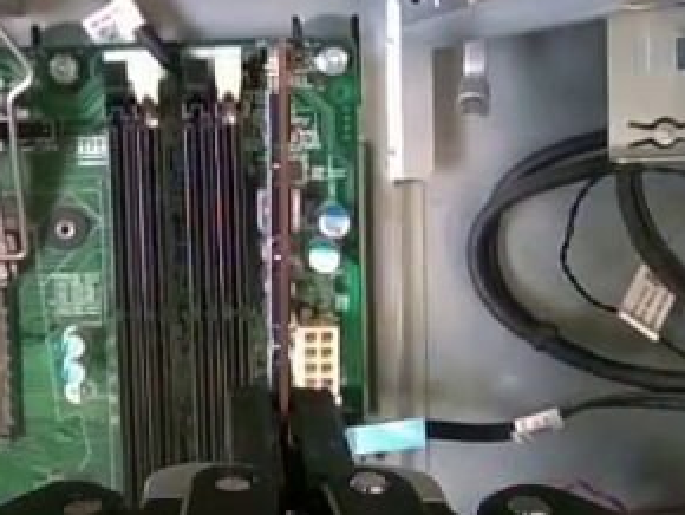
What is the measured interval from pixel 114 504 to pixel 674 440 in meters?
0.22

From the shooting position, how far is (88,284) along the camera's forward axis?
0.25 metres

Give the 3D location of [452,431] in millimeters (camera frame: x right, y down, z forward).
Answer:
(29, 47, 270)

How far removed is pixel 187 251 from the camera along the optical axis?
0.25 m

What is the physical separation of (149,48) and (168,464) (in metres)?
0.11

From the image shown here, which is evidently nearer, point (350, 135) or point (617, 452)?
point (350, 135)

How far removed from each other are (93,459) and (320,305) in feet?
0.25

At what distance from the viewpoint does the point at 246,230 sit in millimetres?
249

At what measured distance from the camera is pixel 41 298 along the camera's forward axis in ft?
0.82

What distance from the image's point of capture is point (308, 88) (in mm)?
252

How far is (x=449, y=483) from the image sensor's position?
0.29 meters

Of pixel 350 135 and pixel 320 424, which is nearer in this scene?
pixel 320 424

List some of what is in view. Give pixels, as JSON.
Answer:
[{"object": "ram", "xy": [284, 270]}]

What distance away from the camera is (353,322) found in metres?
0.26

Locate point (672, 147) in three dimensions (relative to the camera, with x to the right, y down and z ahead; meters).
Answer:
(0.075, -0.026, 0.223)

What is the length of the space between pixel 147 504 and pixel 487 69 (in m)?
0.18

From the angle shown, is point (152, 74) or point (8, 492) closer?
point (152, 74)

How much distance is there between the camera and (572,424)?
11.48 inches
